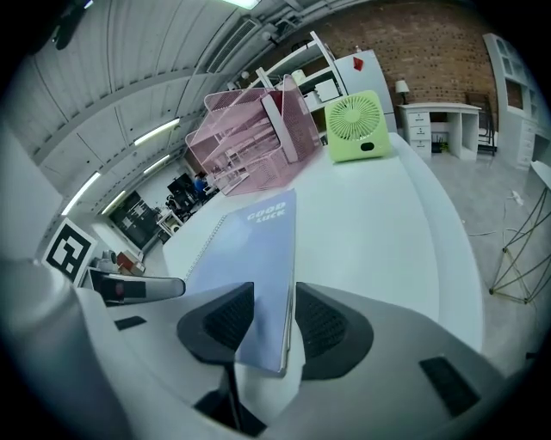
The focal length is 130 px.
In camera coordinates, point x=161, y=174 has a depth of 434.7 cm.
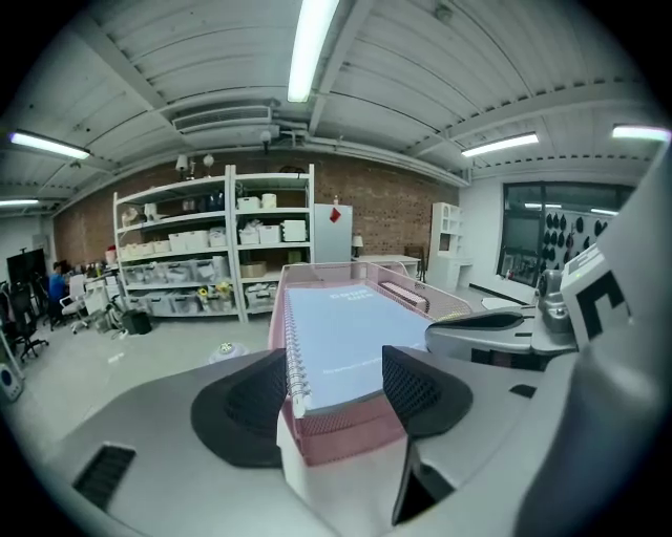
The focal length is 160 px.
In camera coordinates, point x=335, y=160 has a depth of 234.8 cm.
